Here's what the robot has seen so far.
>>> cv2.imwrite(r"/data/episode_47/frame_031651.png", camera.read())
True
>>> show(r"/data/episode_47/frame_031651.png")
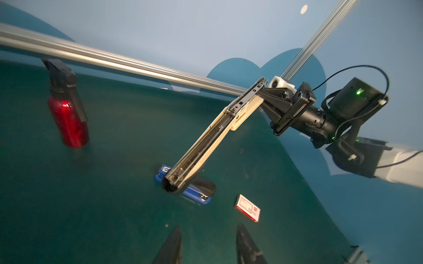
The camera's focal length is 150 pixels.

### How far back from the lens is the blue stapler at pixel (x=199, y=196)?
The camera is 369 millimetres from the blue stapler at pixel (x=199, y=196).

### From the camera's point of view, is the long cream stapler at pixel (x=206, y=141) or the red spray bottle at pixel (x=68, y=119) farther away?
The red spray bottle sits farther back.

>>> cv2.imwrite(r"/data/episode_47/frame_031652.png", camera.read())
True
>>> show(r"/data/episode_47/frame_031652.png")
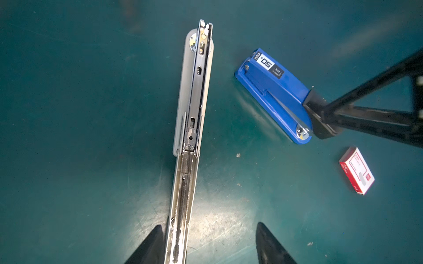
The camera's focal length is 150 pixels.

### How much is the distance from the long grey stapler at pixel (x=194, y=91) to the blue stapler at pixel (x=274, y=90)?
approx 102 millimetres

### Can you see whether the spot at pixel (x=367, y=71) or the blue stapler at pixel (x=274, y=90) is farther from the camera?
The spot at pixel (x=367, y=71) sits farther back.

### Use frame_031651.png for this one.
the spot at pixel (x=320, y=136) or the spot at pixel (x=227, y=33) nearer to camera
The spot at pixel (x=320, y=136) is closest.

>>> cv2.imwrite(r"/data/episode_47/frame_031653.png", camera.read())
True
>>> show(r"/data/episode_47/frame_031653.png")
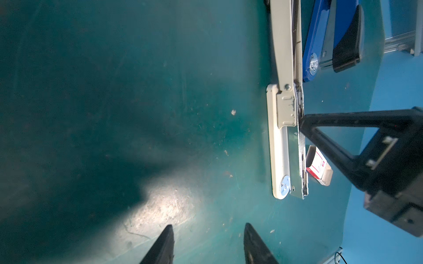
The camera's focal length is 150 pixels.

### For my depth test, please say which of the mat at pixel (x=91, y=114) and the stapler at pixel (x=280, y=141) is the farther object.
My answer is the stapler.

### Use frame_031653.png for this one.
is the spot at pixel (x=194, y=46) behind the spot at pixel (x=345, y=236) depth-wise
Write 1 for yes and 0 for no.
0

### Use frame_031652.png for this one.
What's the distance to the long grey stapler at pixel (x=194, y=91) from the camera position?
166 millimetres from the camera.

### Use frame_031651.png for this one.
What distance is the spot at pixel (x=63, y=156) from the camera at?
That's 302 millimetres.

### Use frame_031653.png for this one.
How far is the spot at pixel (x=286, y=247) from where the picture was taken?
It's about 266 millimetres away.

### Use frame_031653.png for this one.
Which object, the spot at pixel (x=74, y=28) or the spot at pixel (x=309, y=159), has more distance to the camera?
The spot at pixel (x=309, y=159), it's more distant.

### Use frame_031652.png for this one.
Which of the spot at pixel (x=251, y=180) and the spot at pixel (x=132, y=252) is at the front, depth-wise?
The nearer one is the spot at pixel (x=132, y=252).

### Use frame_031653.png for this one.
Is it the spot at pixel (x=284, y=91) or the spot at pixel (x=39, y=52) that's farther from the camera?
The spot at pixel (x=284, y=91), by depth.

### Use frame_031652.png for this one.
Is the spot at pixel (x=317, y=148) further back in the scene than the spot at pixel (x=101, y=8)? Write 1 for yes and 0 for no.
1

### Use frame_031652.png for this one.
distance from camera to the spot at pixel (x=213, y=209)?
About 198 millimetres from the camera.

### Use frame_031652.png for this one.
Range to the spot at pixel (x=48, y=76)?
Around 149 millimetres.

